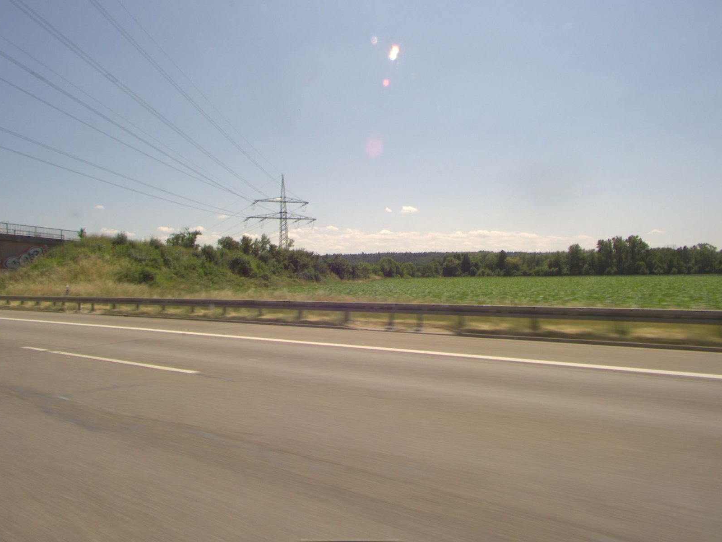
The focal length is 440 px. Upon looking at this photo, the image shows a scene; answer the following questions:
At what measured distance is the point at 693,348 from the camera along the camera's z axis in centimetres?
974

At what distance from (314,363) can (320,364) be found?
6.0 inches

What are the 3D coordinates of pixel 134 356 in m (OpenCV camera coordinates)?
(-4.77, 1.73, 9.17)

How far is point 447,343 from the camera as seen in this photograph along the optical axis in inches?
439

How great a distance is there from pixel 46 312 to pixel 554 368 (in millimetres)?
25593

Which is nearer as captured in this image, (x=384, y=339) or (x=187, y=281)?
(x=384, y=339)

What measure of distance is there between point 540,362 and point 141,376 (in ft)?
24.0

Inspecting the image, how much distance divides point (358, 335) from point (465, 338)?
9.78ft

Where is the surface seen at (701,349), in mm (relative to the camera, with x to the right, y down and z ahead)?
(7286, 1614, 9671)

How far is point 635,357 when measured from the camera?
9.00m

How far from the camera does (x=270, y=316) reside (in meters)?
17.1

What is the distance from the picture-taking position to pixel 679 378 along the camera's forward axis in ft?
23.0

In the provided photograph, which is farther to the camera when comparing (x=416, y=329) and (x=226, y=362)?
(x=416, y=329)

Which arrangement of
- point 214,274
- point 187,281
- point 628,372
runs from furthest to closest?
point 214,274, point 187,281, point 628,372

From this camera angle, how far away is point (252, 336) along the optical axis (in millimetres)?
12437

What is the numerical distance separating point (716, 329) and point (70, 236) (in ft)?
175

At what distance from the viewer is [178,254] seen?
55.1 m

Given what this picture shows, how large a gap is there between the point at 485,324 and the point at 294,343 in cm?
589

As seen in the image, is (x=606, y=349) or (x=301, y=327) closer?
(x=606, y=349)

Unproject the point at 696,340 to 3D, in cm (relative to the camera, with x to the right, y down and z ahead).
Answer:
(747, 149, 1008)

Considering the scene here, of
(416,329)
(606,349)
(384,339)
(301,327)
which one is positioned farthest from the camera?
(301,327)

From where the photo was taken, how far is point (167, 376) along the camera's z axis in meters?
7.15

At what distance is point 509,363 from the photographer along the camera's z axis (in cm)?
827
